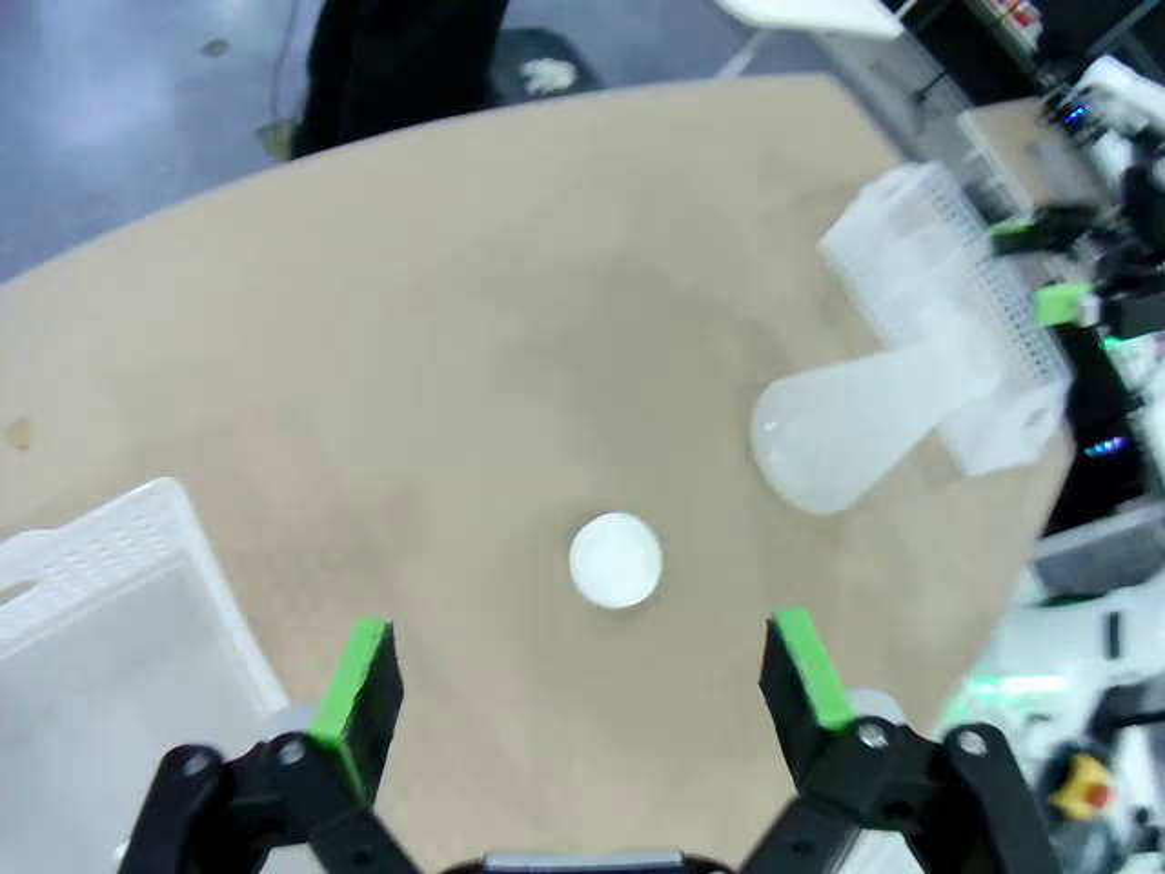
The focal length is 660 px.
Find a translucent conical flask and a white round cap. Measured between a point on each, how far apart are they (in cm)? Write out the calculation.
Translucent conical flask: at (834, 426), depth ~ 40.1 cm
White round cap: at (616, 556), depth ~ 36.7 cm
Offset across the image ~ 16.1 cm
Depth offset = 40.1 - 36.7 = 3.4 cm
Total distance = sqrt(offset across the image**2 + depth offset**2) = sqrt(16.1**2 + 3.4**2) = 16.5 cm
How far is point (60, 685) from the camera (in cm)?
22.4
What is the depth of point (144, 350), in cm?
29.7
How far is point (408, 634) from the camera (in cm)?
31.2
